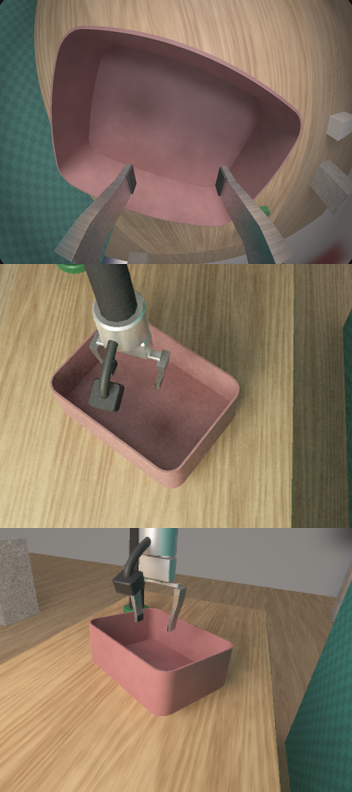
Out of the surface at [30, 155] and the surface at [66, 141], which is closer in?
The surface at [66, 141].
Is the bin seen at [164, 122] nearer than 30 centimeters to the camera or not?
Yes.
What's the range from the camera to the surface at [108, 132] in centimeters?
20.2 centimeters.
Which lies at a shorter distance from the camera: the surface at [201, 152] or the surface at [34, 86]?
The surface at [201, 152].
